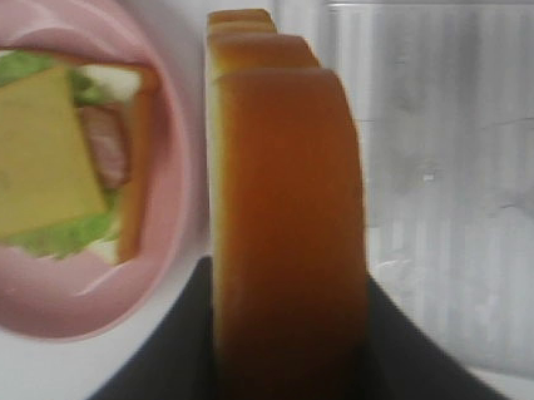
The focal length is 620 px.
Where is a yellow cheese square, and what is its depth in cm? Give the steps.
Pixel: (18, 136)
Edge pixels: (3, 87), (44, 224)
Apparent size = √((44 − 3)² + (224 − 87)²) = 143 px
True size ≈ 7.8 cm
Depth = focal length × true size ÷ apparent size = 620 × 7.8 ÷ 143 = 33.8 cm
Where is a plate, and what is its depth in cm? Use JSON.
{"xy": [9, 4], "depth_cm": 36.4}
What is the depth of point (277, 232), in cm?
7.5
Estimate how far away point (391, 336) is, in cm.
8.6
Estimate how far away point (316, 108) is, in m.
0.08
